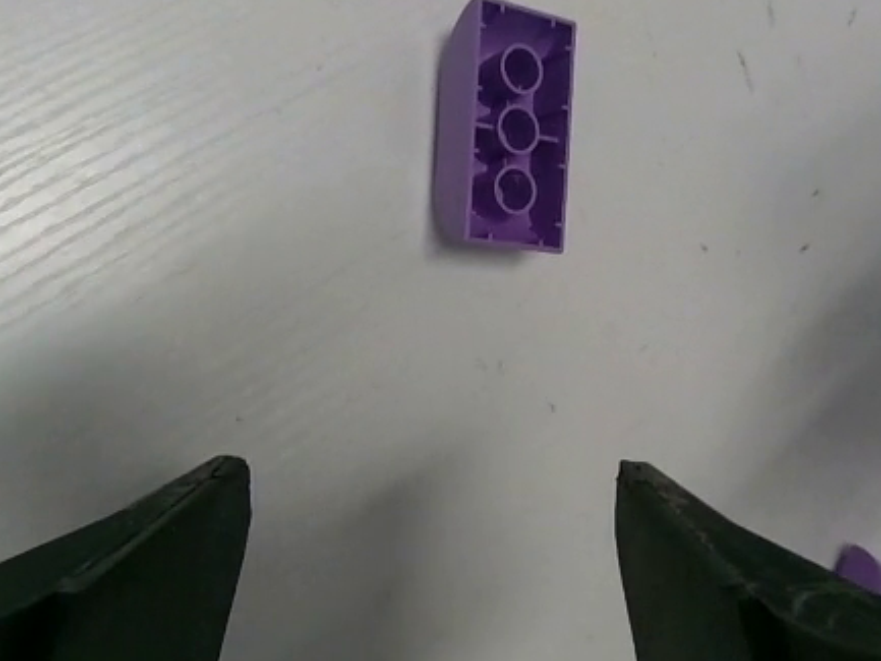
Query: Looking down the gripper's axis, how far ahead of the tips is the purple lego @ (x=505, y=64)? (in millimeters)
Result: Around 122 millimeters.
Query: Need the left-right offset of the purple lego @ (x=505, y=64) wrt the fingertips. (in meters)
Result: 0.018 meters right.
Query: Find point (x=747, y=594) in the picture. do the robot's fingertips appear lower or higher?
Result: Higher.
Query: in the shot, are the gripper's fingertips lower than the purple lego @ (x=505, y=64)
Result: Yes.
